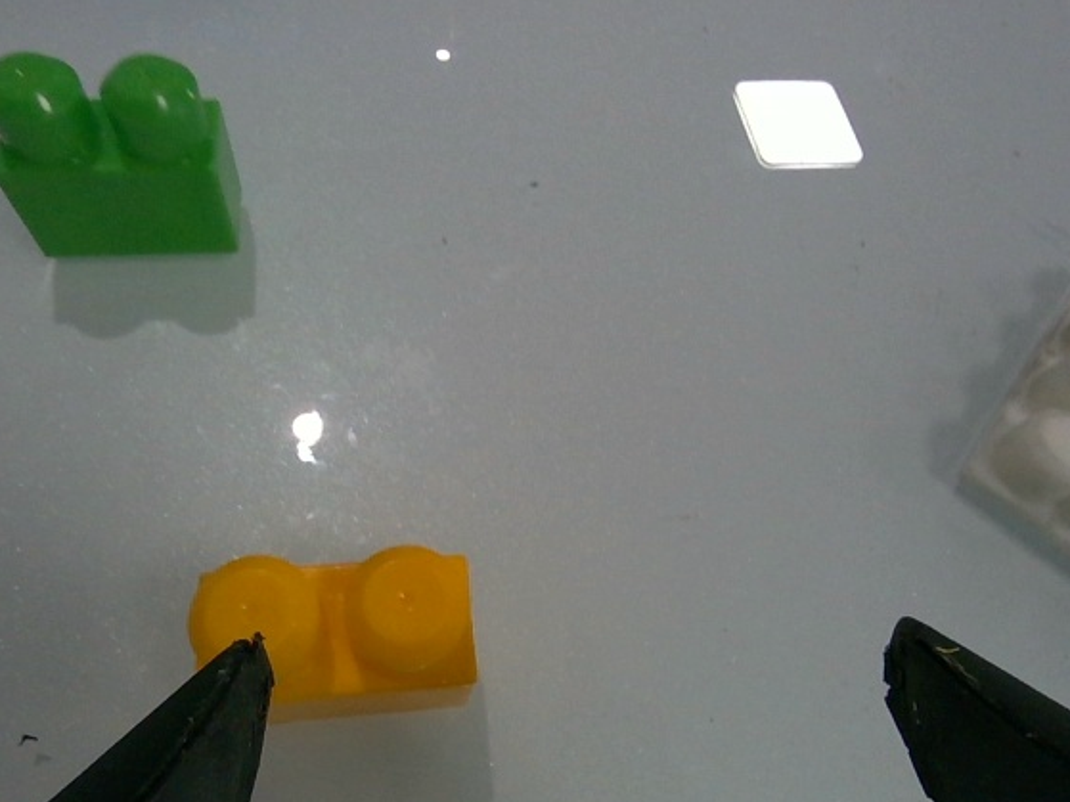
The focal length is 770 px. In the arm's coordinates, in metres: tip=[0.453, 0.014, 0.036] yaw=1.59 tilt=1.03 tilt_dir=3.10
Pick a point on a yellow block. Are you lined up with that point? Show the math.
Yellow block: pixel (335, 628)
Spot straight below the gripper: (463, 755)
Offset right in the image ≈ -0.034 m
Offset up in the image ≈ 0.019 m
Image right, in the arm's axes = (cos(yaw), sin(yaw)) = (cos(1.59), sin(1.59)) = (-0.019, 1.000)
Image up, in the arm's axes = (-sin(yaw), cos(yaw)) = (-1.000, -0.019)
Move = offset right * image right + offset up * image up = -0.034 * (-0.019, 1.000) + 0.019 * (-1.000, -0.019) = (-0.018, -0.034) m
Target = tip + move = (0.453, 0.014) + (-0.018, -0.034) = (0.435, -0.020) m
Distance to move = sqrt((-0.018)^2 + (-0.034)^2) = 0.038 m
Lined up (within 0.02 m)? 0.038 >= 0.02, so no
